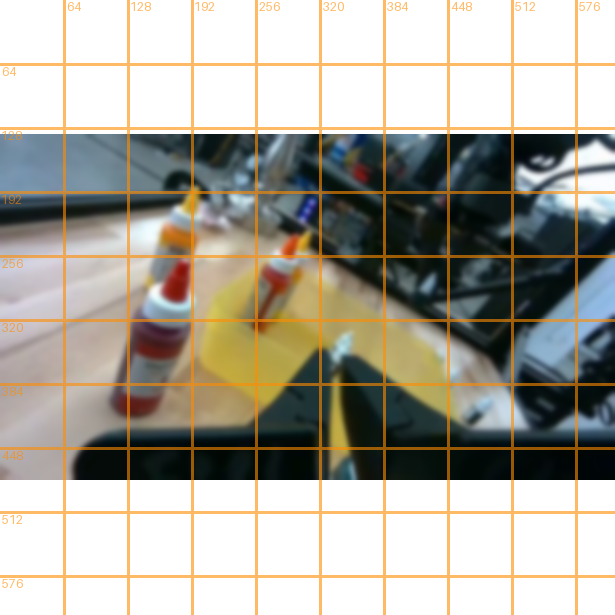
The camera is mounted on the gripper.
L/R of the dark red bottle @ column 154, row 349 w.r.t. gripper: Left
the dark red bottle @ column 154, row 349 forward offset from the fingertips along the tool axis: 76 mm
